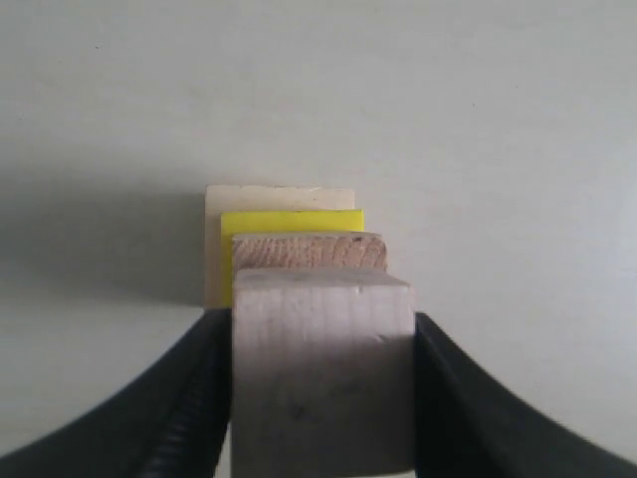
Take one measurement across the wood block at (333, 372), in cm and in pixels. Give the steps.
Real size ~ 3.7 cm
Edge pixels: (233, 372), (411, 372)
Size in the image = 411 - 233 = 178 px
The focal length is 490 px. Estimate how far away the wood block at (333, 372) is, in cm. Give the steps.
Distance from the camera = focal length * real size / size in the image = 490 * 3.7 / 178 = 10.2 cm
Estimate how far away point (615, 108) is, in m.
0.376
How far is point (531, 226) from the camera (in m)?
0.366
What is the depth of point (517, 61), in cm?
36.4
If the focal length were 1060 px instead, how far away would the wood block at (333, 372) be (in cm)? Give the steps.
Distance from the camera = focal length * real size / size in the image = 1060 * 3.7 / 178 = 22.0 cm
